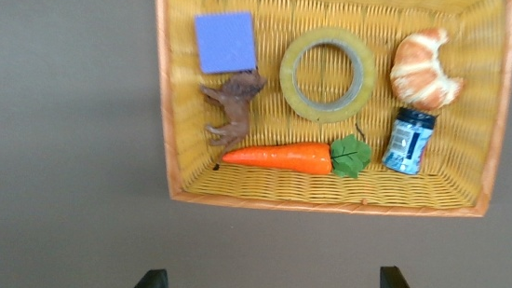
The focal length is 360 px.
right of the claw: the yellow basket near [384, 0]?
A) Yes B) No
A) Yes
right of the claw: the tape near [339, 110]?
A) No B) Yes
B) Yes
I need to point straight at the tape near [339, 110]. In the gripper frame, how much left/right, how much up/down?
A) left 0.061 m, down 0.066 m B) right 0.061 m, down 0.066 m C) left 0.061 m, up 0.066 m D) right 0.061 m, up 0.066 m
D) right 0.061 m, up 0.066 m
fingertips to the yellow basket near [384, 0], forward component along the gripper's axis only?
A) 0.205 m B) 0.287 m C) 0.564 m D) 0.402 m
B) 0.287 m
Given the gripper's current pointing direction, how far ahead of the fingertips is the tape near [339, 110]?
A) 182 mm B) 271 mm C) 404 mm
B) 271 mm
